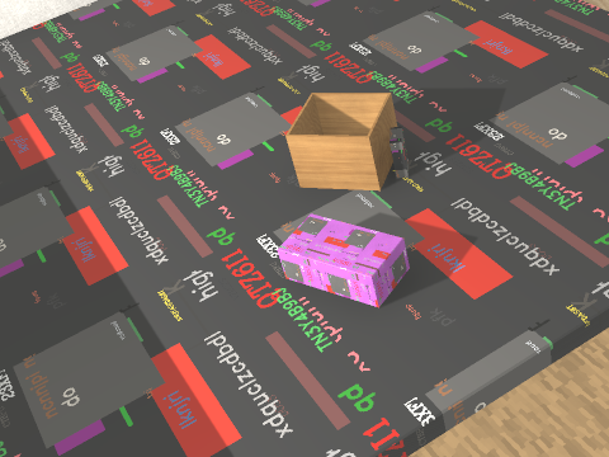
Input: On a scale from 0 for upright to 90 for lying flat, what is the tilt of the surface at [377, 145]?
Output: 1°
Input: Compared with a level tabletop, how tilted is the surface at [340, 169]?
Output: 90°
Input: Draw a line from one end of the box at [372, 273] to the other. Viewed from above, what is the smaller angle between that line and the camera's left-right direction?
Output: 35°
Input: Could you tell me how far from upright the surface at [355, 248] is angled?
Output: 90°
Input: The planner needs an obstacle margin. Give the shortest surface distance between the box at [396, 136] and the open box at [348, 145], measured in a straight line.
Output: 0.5 centimetres
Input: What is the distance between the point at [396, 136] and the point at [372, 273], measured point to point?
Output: 22.9 centimetres
